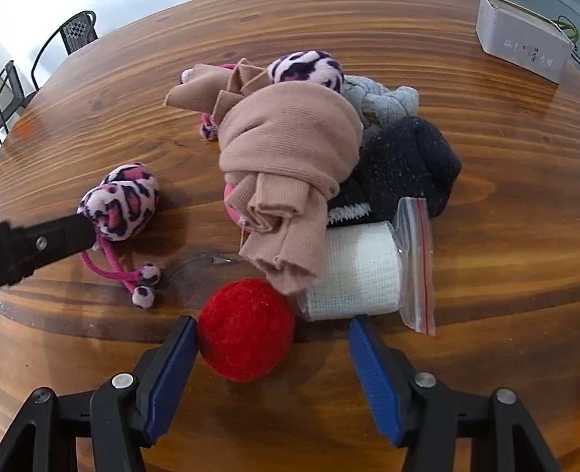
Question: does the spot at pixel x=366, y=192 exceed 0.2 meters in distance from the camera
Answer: No

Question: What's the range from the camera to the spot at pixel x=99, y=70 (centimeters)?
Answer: 34.9

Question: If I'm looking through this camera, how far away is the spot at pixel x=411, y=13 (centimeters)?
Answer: 28.4

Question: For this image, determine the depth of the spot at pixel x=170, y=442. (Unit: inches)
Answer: 4.5

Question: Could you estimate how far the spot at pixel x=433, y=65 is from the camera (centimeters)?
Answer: 22.1

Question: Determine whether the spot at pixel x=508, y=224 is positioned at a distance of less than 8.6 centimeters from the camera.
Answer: No

